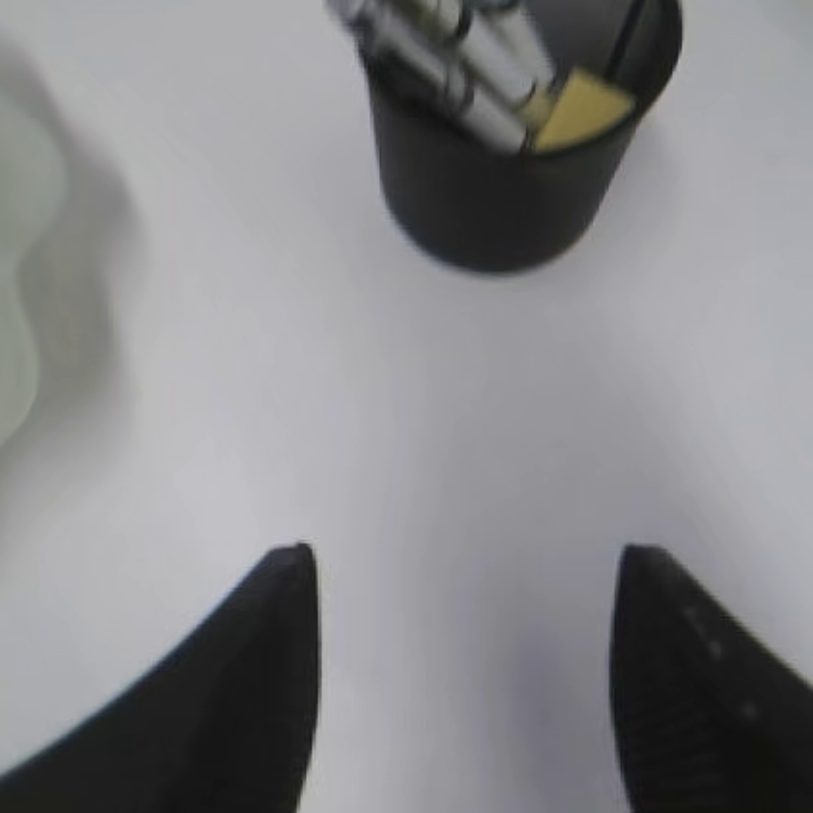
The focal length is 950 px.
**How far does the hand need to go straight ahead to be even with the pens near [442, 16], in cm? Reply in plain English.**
The pens near [442, 16] lies ahead of the gripper tips, along the gripper axis, by 15.3 cm.

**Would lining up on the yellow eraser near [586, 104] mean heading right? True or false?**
True

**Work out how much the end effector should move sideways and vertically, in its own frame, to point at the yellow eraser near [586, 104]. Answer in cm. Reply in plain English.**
To line the gripper up with the yellow eraser near [586, 104] in its own frame, it should move 3.5 cm right and 4.6 cm up.

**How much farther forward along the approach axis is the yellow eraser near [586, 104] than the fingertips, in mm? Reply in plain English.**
The approach depth from the fingertips to the yellow eraser near [586, 104] is about 162 mm.

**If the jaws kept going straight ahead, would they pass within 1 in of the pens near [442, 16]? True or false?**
False

